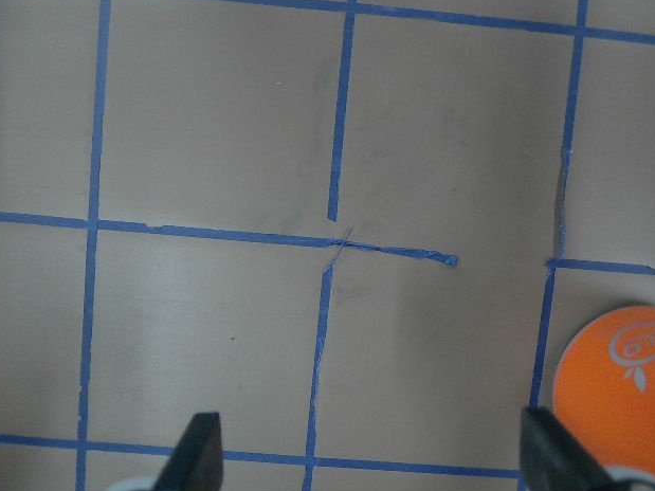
Give me the depth of the spot at pixel (26, 61).
[A] 73 cm
[B] 21 cm
[C] 32 cm
[D] 49 cm
D
Give me the depth of the spot at pixel (552, 98).
[A] 30 cm
[B] 83 cm
[C] 50 cm
C
Give me the depth of the spot at pixel (461, 110).
[A] 50 cm
[B] 24 cm
A
Give me the depth of the spot at pixel (343, 296).
[A] 18 cm
[B] 51 cm
[C] 11 cm
[D] 31 cm
B
Give me the depth of the spot at pixel (402, 291).
[A] 51 cm
[B] 27 cm
A
Give me the depth of the spot at pixel (606, 273).
[A] 52 cm
[B] 92 cm
[C] 163 cm
[D] 288 cm
A
